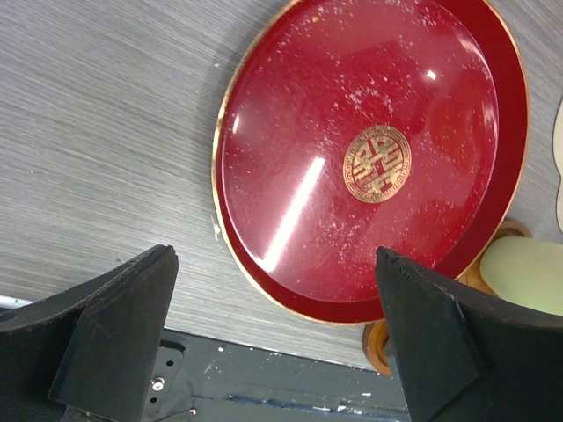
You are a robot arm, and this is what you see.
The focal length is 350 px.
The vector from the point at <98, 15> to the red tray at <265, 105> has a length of 4.8 in.
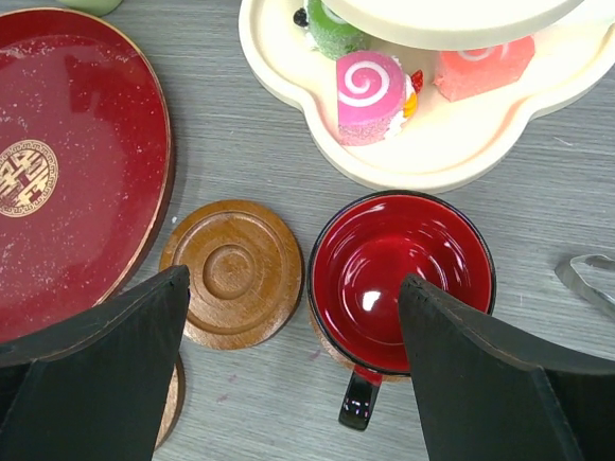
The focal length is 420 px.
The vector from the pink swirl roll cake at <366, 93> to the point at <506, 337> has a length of 8.8 in.
